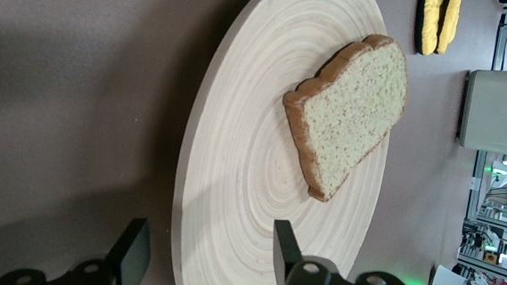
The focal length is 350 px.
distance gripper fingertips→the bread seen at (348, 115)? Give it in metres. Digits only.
0.197

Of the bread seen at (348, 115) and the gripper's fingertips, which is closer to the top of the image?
the bread seen at (348, 115)

